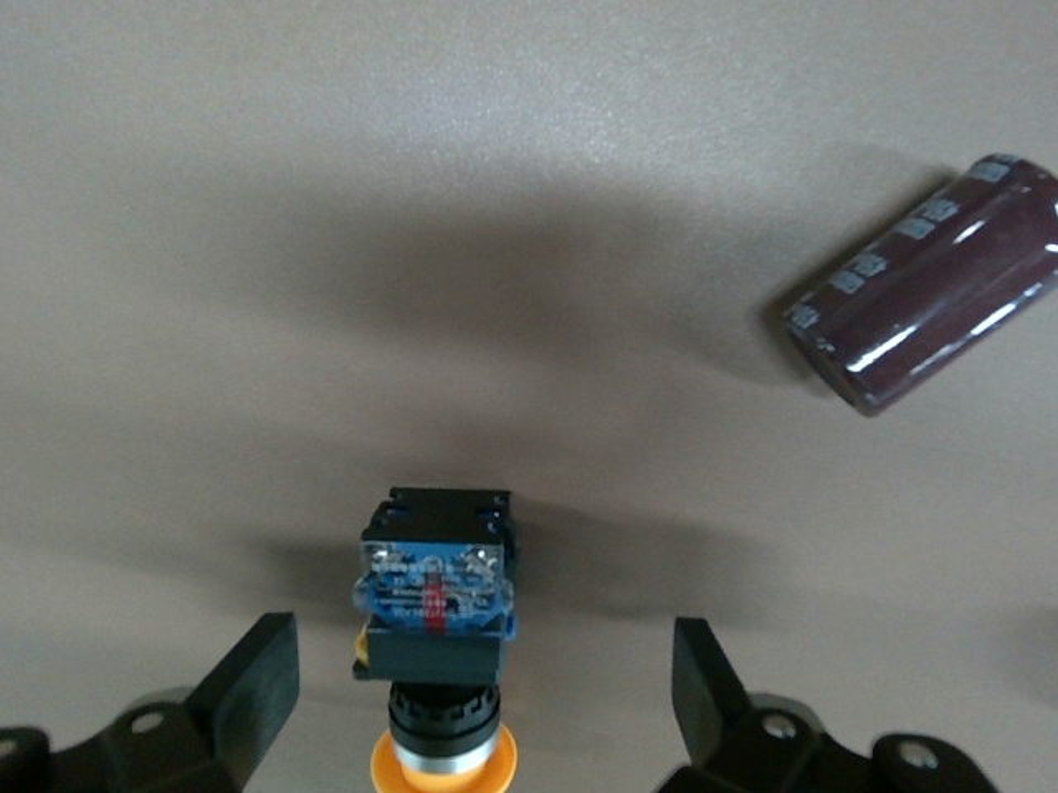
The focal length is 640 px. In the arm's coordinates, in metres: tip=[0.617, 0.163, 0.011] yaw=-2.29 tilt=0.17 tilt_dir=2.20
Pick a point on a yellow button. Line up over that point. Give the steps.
Yellow button: at (433, 638)
Where the gripper would land: (491, 631)
Error right in the image ~ -0.012 m
Error up in the image ~ 0.008 m
Image right, in the arm's axes = (cos(yaw), sin(yaw)) = (cos(-2.29), sin(-2.29)) = (-0.659, -0.752)
Image up, in the arm's axes = (-sin(yaw), cos(yaw)) = (0.752, -0.659)
Move = error right * image right + error up * image up = -0.012 * (-0.659, -0.752) + 0.008 * (0.752, -0.659) = (0.014, 0.004) m
Target = tip + move = (0.617, 0.163) + (0.014, 0.004) = (0.631, 0.167) m
Length of the move = sqrt(0.014**2 + 0.004**2) = 0.015 m
Lined up already (within 0.02 m)? 0.015 < 0.02, so yes
